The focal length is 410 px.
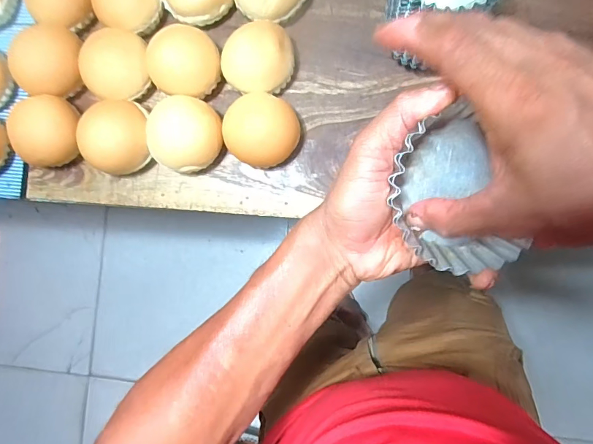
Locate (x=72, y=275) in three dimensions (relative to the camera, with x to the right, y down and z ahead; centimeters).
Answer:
(-70.8, 17.0, 129.5)

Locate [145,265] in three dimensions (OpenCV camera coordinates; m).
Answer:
(-0.470, 0.135, 1.276)

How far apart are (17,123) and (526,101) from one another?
567mm

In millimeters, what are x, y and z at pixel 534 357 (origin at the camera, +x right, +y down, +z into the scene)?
(675, 384, 1163)

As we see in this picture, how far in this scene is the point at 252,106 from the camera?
1.638 ft

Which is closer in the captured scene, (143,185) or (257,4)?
(257,4)

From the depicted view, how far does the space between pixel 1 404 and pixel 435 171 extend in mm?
1712

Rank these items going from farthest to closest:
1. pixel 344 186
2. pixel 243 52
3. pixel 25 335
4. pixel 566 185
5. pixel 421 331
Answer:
1. pixel 25 335
2. pixel 421 331
3. pixel 243 52
4. pixel 344 186
5. pixel 566 185

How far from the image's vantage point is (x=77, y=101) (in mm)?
568

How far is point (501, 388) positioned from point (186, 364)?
0.372m

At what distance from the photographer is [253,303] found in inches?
10.64

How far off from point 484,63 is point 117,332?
134.9cm

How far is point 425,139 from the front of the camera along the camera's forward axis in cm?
25.2

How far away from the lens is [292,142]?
507mm

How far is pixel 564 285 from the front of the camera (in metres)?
1.105

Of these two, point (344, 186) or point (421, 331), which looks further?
point (421, 331)

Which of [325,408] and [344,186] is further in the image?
[325,408]

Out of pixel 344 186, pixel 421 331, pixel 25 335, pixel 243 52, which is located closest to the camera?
pixel 344 186

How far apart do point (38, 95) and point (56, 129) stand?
6.2 centimetres

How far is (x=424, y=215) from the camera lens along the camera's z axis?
23.7cm

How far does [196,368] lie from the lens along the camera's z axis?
0.266 m

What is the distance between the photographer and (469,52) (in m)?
0.186

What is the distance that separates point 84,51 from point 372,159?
1.531 feet
